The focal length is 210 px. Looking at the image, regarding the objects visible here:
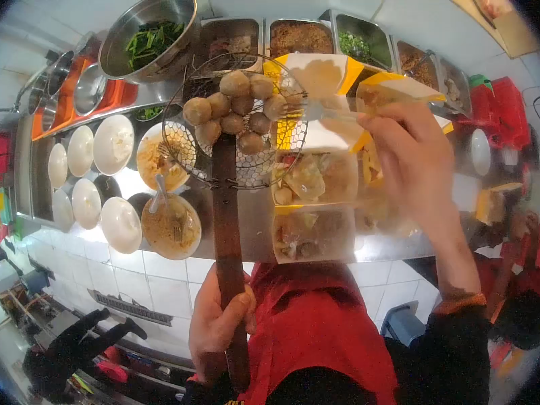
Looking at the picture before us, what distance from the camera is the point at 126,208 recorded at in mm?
483

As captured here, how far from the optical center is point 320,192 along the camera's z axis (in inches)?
17.22

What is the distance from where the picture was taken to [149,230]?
444 millimetres

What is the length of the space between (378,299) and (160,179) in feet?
6.028

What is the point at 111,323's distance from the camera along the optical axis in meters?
1.378

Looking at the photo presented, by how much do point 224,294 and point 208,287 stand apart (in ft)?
0.067

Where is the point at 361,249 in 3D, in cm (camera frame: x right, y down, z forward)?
(22.9, 11.7, 47.4)

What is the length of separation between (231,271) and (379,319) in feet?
6.301

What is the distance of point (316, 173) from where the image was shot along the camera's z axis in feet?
1.429

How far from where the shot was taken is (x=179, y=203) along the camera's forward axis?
0.452 meters

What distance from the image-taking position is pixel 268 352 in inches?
10.46

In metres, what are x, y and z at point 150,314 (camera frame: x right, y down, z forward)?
(-1.116, 1.064, 1.519)

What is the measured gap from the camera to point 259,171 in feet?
0.979

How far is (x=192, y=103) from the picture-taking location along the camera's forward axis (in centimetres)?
20.6

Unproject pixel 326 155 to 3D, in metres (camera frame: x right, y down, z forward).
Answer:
(0.123, -0.102, 0.432)
